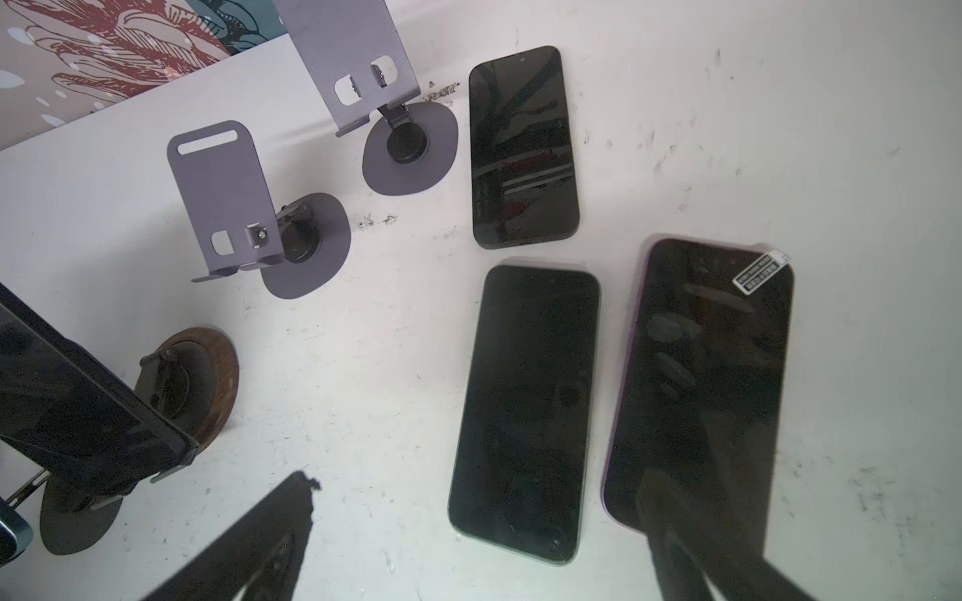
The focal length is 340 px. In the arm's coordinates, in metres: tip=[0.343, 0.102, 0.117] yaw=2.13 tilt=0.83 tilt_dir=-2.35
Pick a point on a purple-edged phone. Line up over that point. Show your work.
Purple-edged phone: at (703, 374)
Where the gripper would land: (519, 455)
Error right in the image ≈ 0.098 m
Error up in the image ≈ 0.038 m
Image right, in the arm's axes = (cos(yaw), sin(yaw)) = (cos(2.13), sin(2.13)) = (-0.531, 0.848)
Image up, in the arm's axes = (-sin(yaw), cos(yaw)) = (-0.848, -0.531)
Move = error right · image right + error up · image up = 0.098 · (-0.531, 0.848) + 0.038 · (-0.848, -0.531) = (-0.084, 0.063) m
New position = tip + move = (0.343, 0.102) + (-0.084, 0.063) = (0.259, 0.165) m
Length of the move = √((-0.084)² + 0.063²) = 0.105 m
Lined up before the move (within 0.02 m)? 0.105 ≥ 0.02, so no
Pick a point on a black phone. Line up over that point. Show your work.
Black phone: at (525, 411)
Where the gripper would land: (519, 455)
Error right in the image ≈ 0.004 m
Error up in the image ≈ 0.022 m
Image right, in the arm's axes = (cos(yaw), sin(yaw)) = (cos(2.13), sin(2.13)) = (-0.531, 0.848)
Image up, in the arm's axes = (-sin(yaw), cos(yaw)) = (-0.848, -0.531)
Move = error right · image right + error up · image up = 0.004 · (-0.531, 0.848) + 0.022 · (-0.848, -0.531) = (-0.021, -0.008) m
New position = tip + move = (0.343, 0.102) + (-0.021, -0.008) = (0.322, 0.094) m
Length of the move = √((-0.021)² + (-0.008)²) = 0.022 m
Lined up before the move (within 0.02 m)? 0.022 ≥ 0.02, so no
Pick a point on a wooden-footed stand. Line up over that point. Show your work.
Wooden-footed stand: at (223, 374)
Where the gripper would land: (519, 455)
Error right in the image ≈ -0.215 m
Error up in the image ≈ 0.047 m
Image right, in the arm's axes = (cos(yaw), sin(yaw)) = (cos(2.13), sin(2.13)) = (-0.531, 0.848)
Image up, in the arm's axes = (-sin(yaw), cos(yaw)) = (-0.848, -0.531)
Move = error right · image right + error up · image up = -0.215 · (-0.531, 0.848) + 0.047 · (-0.848, -0.531) = (0.074, -0.207) m
New position = tip + move = (0.343, 0.102) + (0.074, -0.207) = (0.417, -0.105) m
Length of the move = √(0.074² + (-0.207)²) = 0.220 m
Lined up before the move (within 0.02 m)? 0.220 ≥ 0.02, so no
